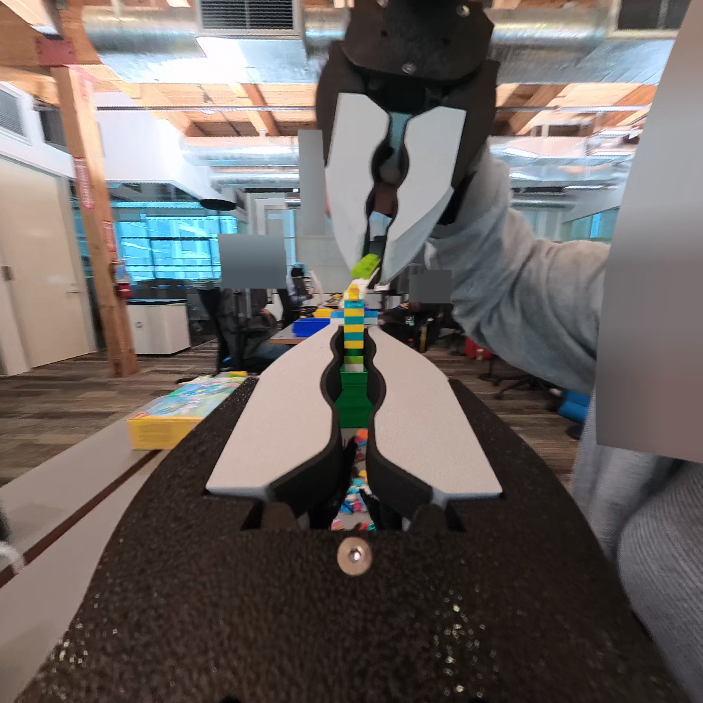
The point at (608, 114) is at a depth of 400.1 centimetres.
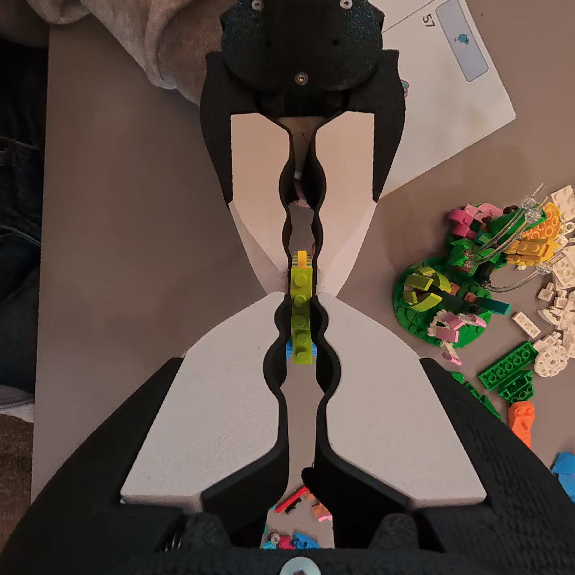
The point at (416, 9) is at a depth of 27.9 centimetres.
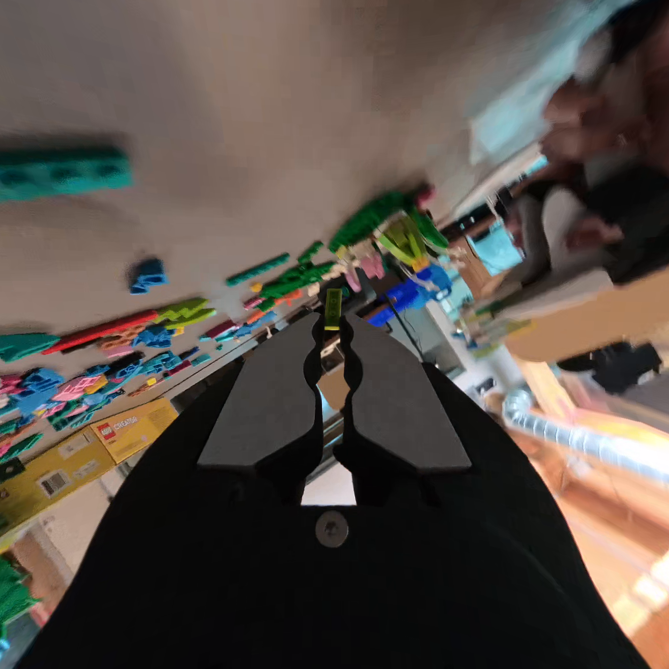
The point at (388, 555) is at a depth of 4.7 centimetres.
